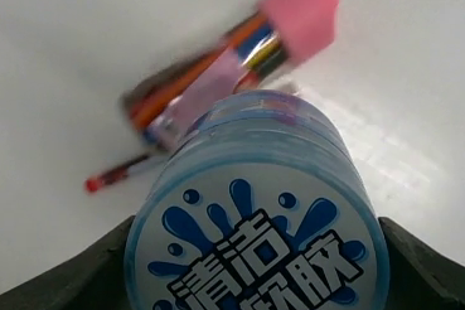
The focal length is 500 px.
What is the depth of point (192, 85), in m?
0.258
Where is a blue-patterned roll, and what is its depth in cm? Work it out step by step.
Pixel: (257, 282)
Endpoints: (131, 306), (363, 190)
Size in pixels = sqrt((363 - 131)^2 + (306 - 190)^2) = 259 px
True size ≈ 6.0 cm
Depth = focal length * true size / size in pixels = 500 * 6.0 / 259 = 11.6 cm
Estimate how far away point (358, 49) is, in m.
0.301
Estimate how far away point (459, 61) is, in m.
0.303
